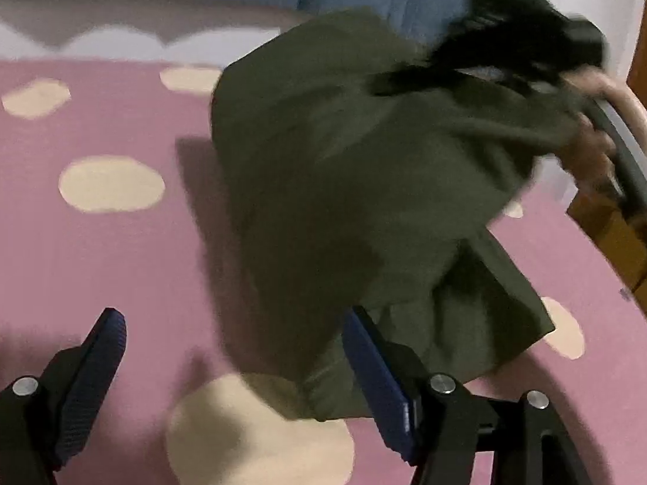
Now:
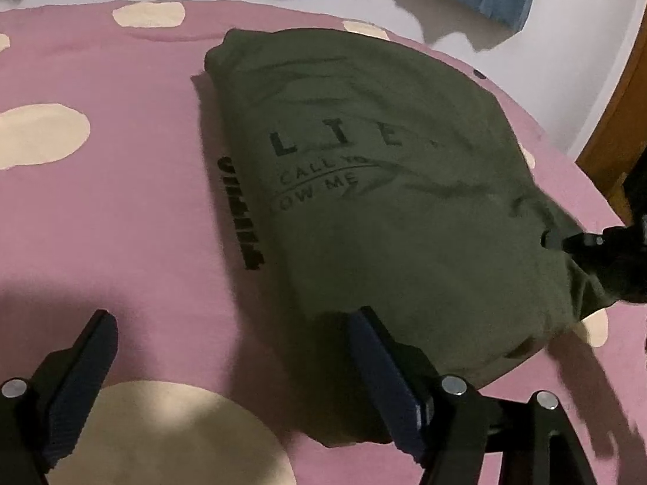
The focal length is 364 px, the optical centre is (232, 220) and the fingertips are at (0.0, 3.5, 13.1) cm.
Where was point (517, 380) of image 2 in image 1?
[498, 383]
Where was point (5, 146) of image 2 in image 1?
[89, 192]
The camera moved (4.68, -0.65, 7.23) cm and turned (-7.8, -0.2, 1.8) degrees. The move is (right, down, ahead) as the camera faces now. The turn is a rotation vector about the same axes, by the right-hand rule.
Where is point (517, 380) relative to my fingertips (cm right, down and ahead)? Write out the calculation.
In image 1: (498, 383)
Lens distortion: too large to triangulate
Estimated depth ≈ 17.0 cm
Right of the camera ≈ 19.1 cm
Down from the camera ≈ 10.8 cm
Offset = (right, down, depth) − fingertips = (19.1, 10.8, 17.0) − (0.0, 3.5, 13.1) = (19.1, 7.3, 3.9) cm
Would the fingertips close on that exact spot? no
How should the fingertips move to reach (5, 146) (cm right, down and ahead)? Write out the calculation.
In image 1: (89, 192)
Lens distortion: too large to triangulate
Estimated depth ≈ 24.1 cm
Right of the camera ≈ -17.9 cm
Down from the camera ≈ -5.8 cm
Offset = (right, down, depth) − fingertips = (-17.9, -5.8, 24.1) − (0.0, 3.5, 13.1) = (-17.9, -9.3, 11.0) cm
Would the fingertips close on that exact spot? no
